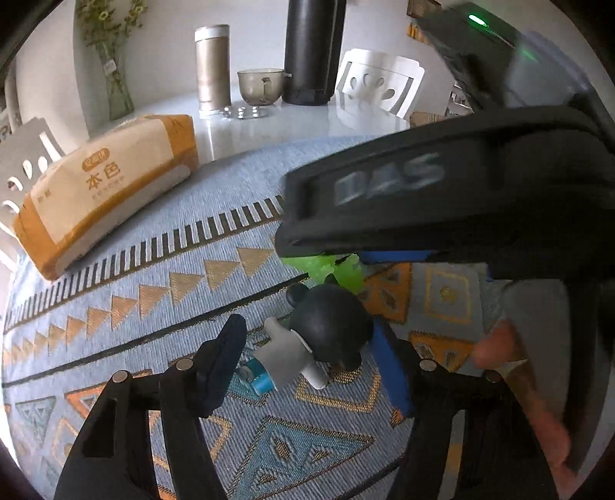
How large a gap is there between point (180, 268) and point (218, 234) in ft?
0.132

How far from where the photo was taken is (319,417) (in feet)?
0.328

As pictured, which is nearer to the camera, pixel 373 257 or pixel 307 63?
pixel 373 257

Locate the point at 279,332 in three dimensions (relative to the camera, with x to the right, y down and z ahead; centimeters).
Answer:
(-1.2, 3.6, 10.9)

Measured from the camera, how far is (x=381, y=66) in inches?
21.53

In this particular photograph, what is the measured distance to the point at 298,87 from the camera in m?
0.405

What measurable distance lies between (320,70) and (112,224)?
0.454 meters

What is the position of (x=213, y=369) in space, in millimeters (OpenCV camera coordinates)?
(-32, 39, 72)

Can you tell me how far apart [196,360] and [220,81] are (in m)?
0.480

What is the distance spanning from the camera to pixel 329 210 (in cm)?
5.4

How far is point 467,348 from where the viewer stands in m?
0.125

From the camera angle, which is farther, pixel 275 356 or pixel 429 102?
pixel 429 102

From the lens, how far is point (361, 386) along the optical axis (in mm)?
112

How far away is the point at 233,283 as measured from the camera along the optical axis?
0.148m

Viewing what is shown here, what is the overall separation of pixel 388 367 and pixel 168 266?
0.152 metres

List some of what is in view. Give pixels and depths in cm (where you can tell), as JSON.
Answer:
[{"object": "small figurine", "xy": [330, 330], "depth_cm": 9.9}, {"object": "green toy", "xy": [330, 269], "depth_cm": 13.3}, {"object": "orange tissue pack", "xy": [107, 184], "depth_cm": 13.8}, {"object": "steel flask", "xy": [213, 65], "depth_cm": 31.0}, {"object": "black jug", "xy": [311, 50]}, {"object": "glass cup", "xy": [261, 84]}]

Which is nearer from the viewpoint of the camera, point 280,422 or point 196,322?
point 280,422

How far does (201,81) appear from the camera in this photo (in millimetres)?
333
